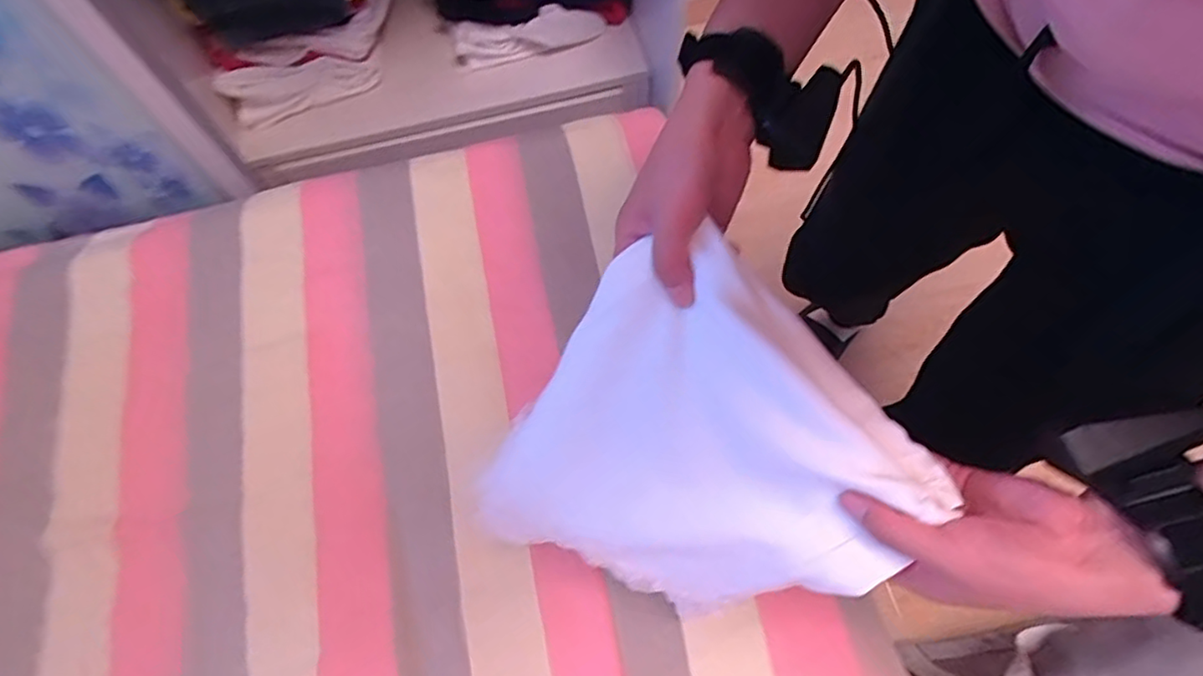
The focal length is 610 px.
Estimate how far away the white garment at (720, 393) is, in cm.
44.5
